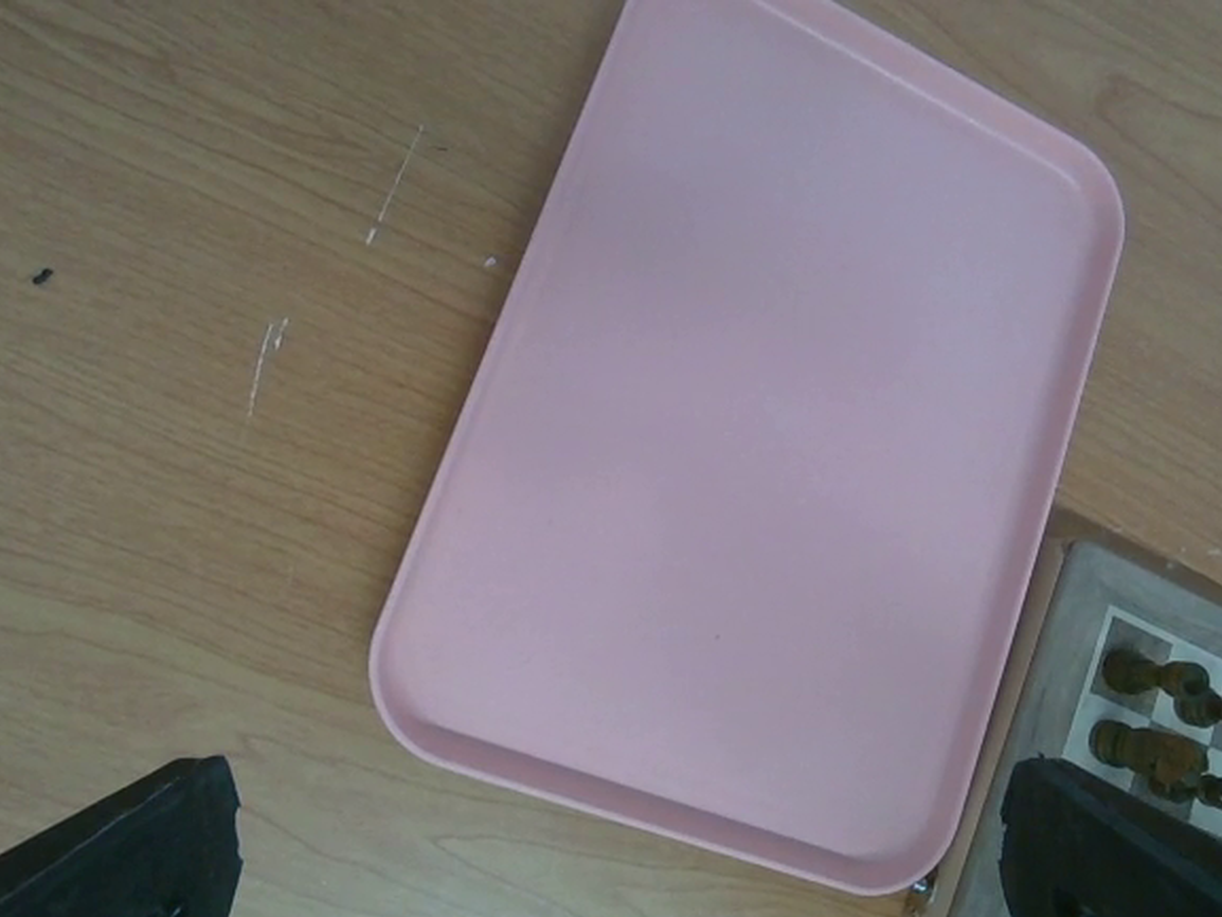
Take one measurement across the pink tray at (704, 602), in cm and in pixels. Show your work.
Physical span ≈ 22.1 cm
Opposite edges: (492, 340), (1047, 510)
Span in pixels = √((1047 - 492)² + (510 - 340)²) = 580 px
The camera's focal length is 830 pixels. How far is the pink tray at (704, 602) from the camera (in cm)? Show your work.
Distance from the camera = focal length × physical span / span in pixels = 830 × 22.1 / 580 = 31.6 cm
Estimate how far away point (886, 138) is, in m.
0.32
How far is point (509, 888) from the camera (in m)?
0.28
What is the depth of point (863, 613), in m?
0.31
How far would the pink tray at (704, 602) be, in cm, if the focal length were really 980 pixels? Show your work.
Distance from the camera = focal length × physical span / span in pixels = 980 × 22.1 / 580 = 37.3 cm
